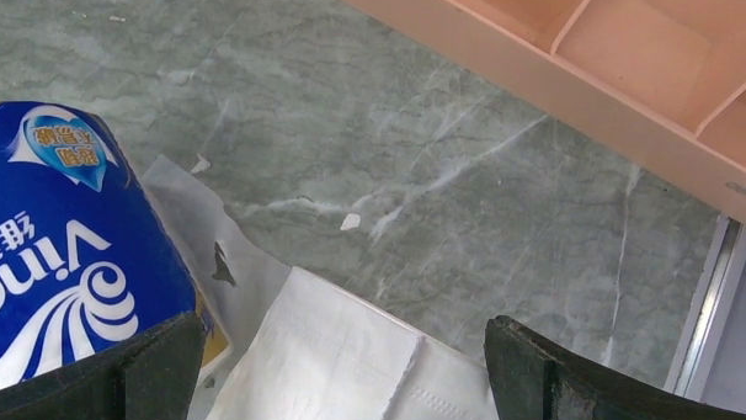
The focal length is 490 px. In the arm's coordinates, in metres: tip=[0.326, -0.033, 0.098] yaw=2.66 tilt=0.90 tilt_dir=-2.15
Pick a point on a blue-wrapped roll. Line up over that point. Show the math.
Blue-wrapped roll: at (51, 245)
Spot straight below the gripper: (333, 301)
Gap right in the picture ≈ -0.088 m
Gap up in the picture ≈ 0.023 m
Picture right, in the arm's axes = (cos(yaw), sin(yaw)) = (cos(2.66), sin(2.66)) = (-0.886, 0.463)
Picture up, in the arm's axes = (-sin(yaw), cos(yaw)) = (-0.463, -0.886)
Move = gap right · picture right + gap up · picture up = -0.088 · (-0.886, 0.463) + 0.023 · (-0.463, -0.886) = (0.067, -0.061) m
Goal = tip + move = (0.326, -0.033) + (0.067, -0.061) = (0.393, -0.094) m
Distance to move = √(0.067² + (-0.061)²) = 0.091 m
Already lined up (within 0.02 m)? 0.091 ≥ 0.02, so no
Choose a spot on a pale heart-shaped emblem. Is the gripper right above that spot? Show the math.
Pale heart-shaped emblem: at (67, 147)
Spot straight below the gripper: (333, 301)
Gap right in the picture ≈ -0.089 m
Gap up in the picture ≈ 0.054 m
Picture right, in the arm's axes = (cos(yaw), sin(yaw)) = (cos(2.66), sin(2.66)) = (-0.886, 0.463)
Picture up, in the arm's axes = (-sin(yaw), cos(yaw)) = (-0.463, -0.886)
Move = gap right · picture right + gap up · picture up = -0.089 · (-0.886, 0.463) + 0.054 · (-0.463, -0.886) = (0.054, -0.089) m
Goal = tip + move = (0.326, -0.033) + (0.054, -0.089) = (0.380, -0.122) m
Distance to move = √(0.054² + (-0.089)²) = 0.104 m
Lined up (within 0.02 m)? 0.104 ≥ 0.02, so no
